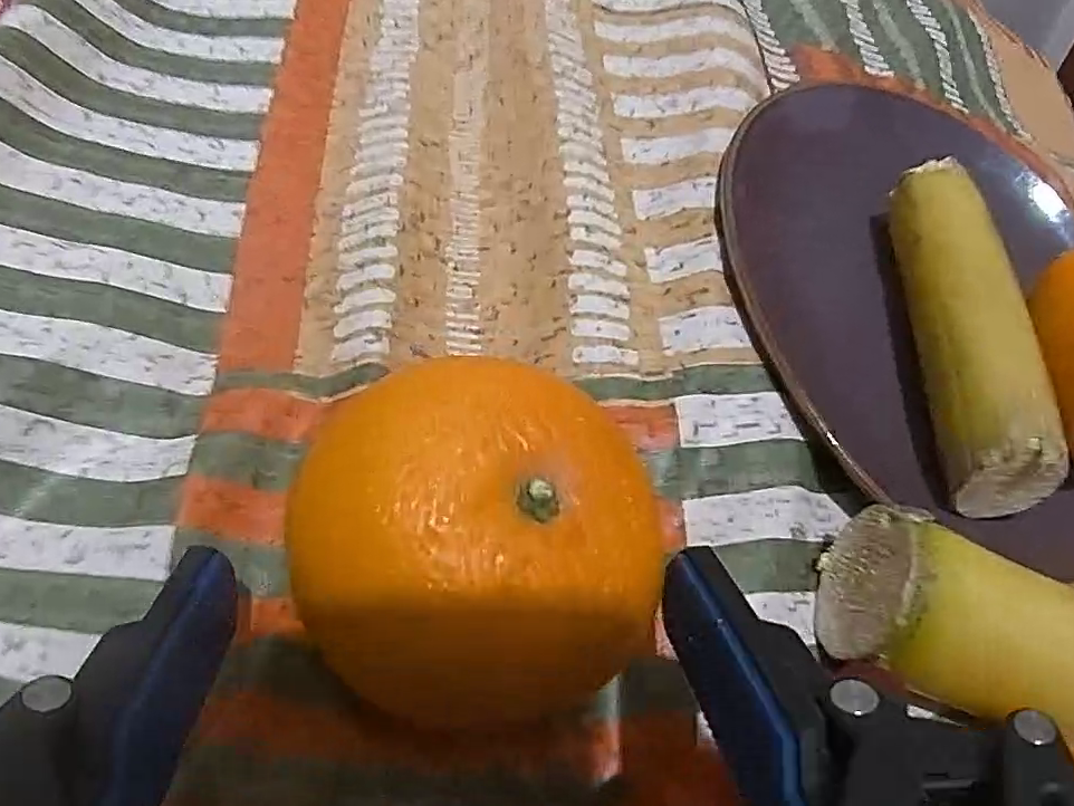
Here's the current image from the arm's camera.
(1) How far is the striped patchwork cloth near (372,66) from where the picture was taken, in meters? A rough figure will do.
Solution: It's about 0.21 meters away.
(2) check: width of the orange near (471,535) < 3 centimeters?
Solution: no
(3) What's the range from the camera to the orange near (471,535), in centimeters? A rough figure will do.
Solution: About 9 centimeters from the camera.
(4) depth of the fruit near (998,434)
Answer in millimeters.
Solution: That's 127 millimeters.
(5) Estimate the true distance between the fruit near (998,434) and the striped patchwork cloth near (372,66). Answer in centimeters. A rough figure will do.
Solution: I get 22 centimeters.
